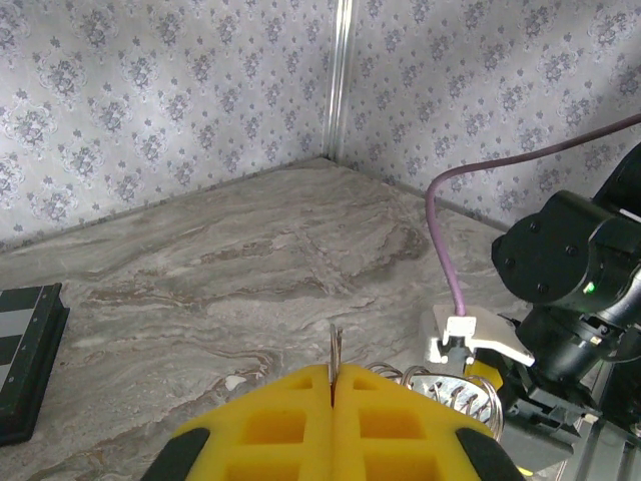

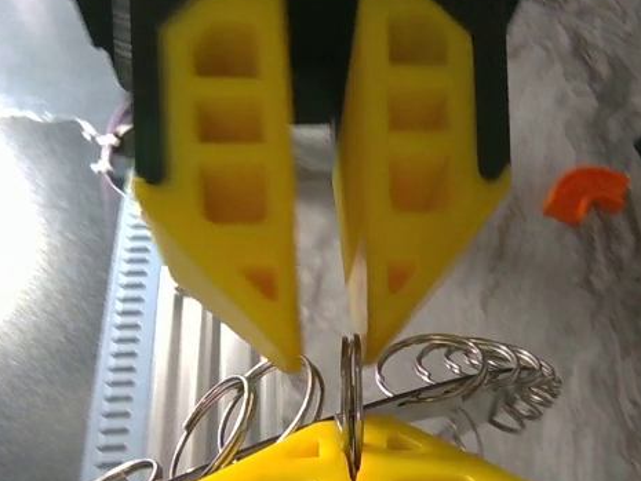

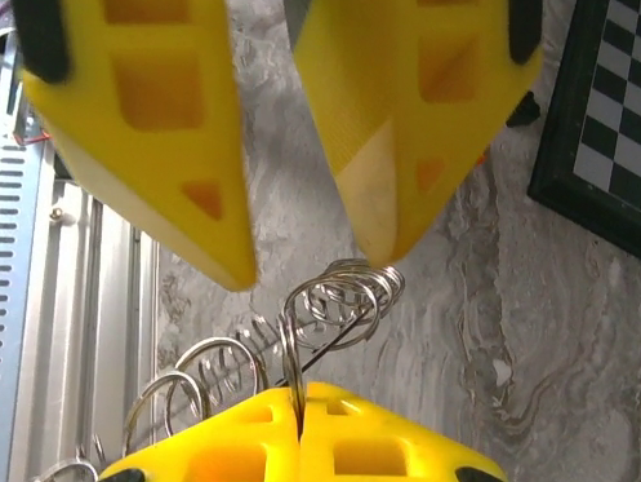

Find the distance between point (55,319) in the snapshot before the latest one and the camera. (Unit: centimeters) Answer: 41.5 cm
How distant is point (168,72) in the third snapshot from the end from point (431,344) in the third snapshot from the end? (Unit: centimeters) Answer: 64.3 cm
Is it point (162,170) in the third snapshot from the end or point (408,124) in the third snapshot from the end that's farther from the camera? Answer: point (408,124) in the third snapshot from the end
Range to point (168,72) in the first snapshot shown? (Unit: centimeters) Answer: 68.3 cm
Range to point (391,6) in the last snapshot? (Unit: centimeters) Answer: 7.0 cm
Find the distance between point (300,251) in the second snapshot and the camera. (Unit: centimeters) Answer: 45.6 cm
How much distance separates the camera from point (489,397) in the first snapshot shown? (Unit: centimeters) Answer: 27.4 cm
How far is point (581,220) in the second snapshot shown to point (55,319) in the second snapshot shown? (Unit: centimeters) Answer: 44.7 cm
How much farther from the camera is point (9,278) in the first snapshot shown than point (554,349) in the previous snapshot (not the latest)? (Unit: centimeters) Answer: 11.1 cm
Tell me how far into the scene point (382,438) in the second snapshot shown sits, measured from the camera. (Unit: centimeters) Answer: 8.3 cm
